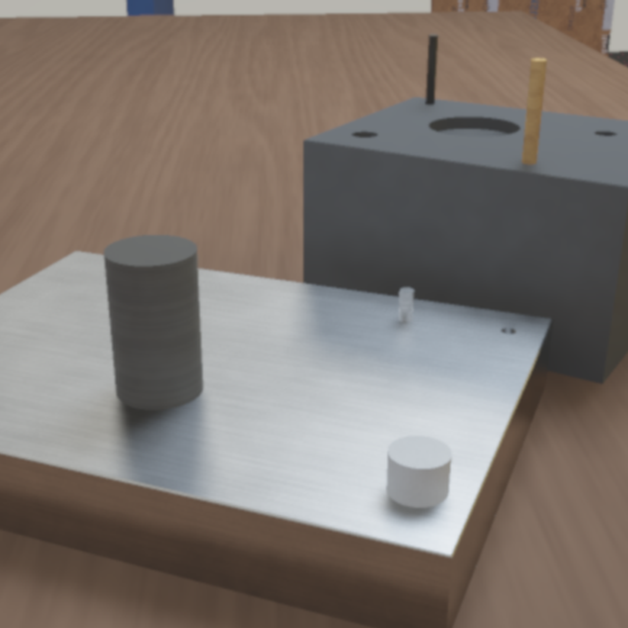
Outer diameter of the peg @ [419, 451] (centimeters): 1.7 centimetres
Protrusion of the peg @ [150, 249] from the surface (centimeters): 4.7 centimetres
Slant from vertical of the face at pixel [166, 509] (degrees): 0 degrees
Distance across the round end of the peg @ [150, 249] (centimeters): 2.8 centimetres
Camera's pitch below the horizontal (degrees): 23 degrees
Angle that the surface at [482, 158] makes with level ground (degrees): 1 degree
